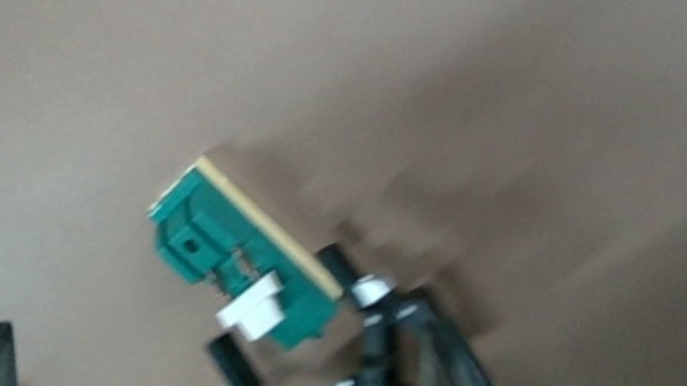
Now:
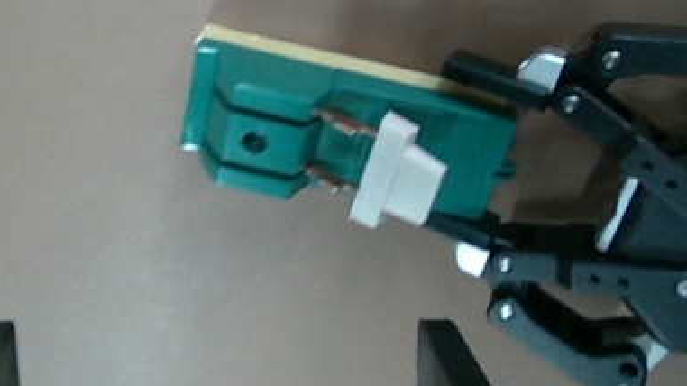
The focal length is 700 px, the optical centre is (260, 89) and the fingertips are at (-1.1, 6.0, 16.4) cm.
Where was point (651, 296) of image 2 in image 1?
out of view
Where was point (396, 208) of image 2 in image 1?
[245, 323]
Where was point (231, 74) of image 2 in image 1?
[199, 202]
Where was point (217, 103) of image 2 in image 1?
[182, 210]
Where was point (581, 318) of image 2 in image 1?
out of view
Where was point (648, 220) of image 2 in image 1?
out of view
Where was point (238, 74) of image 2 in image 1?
[203, 205]
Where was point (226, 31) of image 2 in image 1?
[210, 167]
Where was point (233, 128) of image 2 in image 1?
[183, 232]
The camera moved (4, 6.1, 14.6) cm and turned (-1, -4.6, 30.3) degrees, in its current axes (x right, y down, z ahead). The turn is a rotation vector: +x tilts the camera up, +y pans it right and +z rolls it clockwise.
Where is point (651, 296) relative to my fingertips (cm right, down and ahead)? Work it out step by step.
Match in image 1: out of view, so can't triangulate
Depth by eye ≈ 23.4 cm
Right of the camera ≈ 13.2 cm
Down from the camera ≈ 7.0 cm
From the fingertips = (right, down, depth) - fingertips = (13.2, 7.0, 23.4) - (-1.1, 6.0, 16.4) = (14.3, 1.0, 7.0) cm
Between the fingers? no
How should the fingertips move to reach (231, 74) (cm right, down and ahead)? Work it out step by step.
Match in image 1: (199, 202)
Lens distortion: small
With the camera's turn undone = (199, 202) rotated by (1, 4.6, -30.3) degrees = (315, 191)
Disparity in y = 191 - 74 = 117 px
Pixels from centre = 191 - 89 = 102 px
Depth = (focal length * move down - pixels from centre * move ahead) / disparity = (700 * 6.1 - 102 * 14.6) / 117 = (4270 - 1489.2) / 117 = 2780.8 / 117 = 23.8 cm
Right of the camera = (x - centre x) * depth / focal length = (231 - 260) * 23.8 / 700 = -1.0 cm
Down from the camera = (y - centre y) * depth / focal length = (74 - 89) * 23.8 / 700 = -0.5 cm
From the fingertips = (right, down, depth) - fingertips = (-1.0, -0.5, 23.8) - (-1.1, 6.0, 16.4) = (0.1, -6.5, 7.4) cm
Between the fingers? no
